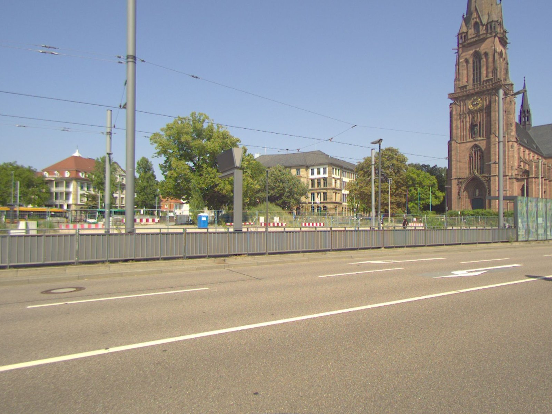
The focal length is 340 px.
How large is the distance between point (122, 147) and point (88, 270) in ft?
11.3

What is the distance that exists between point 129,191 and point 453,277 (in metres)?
8.95

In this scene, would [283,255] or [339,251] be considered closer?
[283,255]

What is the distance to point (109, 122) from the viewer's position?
15.6m

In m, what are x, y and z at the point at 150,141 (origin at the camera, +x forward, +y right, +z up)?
(61.79, -22.50, 11.26)

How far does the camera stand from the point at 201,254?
10910 mm

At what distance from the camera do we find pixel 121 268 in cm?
945

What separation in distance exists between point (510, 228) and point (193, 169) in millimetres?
57986

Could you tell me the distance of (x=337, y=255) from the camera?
41.6 ft

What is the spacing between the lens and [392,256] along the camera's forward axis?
12.6m

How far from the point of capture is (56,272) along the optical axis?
8625 millimetres

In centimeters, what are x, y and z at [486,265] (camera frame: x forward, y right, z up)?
(970, 616, -164)

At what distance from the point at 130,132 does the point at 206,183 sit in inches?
2040

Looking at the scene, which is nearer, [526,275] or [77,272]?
[526,275]

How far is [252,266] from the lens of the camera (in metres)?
10.1

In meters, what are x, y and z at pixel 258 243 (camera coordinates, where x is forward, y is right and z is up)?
(11.83, -0.59, -1.23)

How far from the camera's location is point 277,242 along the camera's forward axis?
12119mm

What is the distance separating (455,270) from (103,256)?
956cm

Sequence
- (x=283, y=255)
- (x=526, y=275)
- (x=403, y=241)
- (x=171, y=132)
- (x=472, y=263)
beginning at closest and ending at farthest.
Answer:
(x=526, y=275) < (x=472, y=263) < (x=283, y=255) < (x=403, y=241) < (x=171, y=132)

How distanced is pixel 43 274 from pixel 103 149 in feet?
39.9

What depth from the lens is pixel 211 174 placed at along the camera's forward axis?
204 ft

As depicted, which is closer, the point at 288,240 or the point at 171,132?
the point at 288,240

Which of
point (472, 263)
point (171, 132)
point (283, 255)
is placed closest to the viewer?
point (472, 263)
